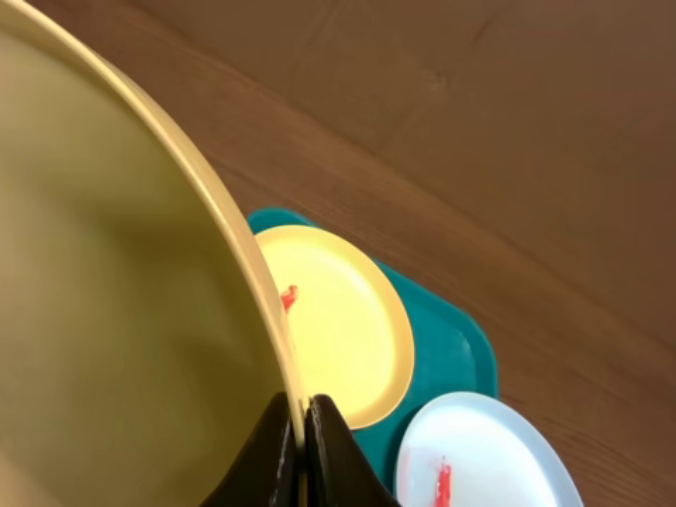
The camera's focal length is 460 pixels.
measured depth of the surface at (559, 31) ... 489 millimetres
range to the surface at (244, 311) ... 96 millimetres
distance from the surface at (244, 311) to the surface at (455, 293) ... 484 millimetres
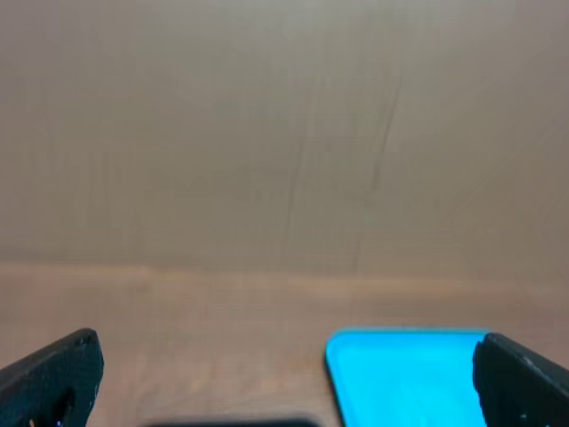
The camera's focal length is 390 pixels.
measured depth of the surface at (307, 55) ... 570 millimetres
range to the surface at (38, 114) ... 542 millimetres
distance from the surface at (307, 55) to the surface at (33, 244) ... 522 millimetres
